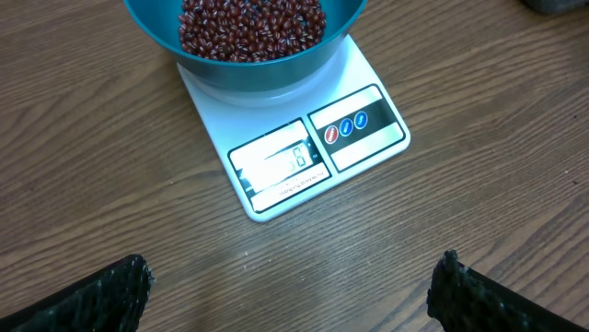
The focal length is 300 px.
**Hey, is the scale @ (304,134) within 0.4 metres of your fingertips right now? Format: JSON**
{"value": true}

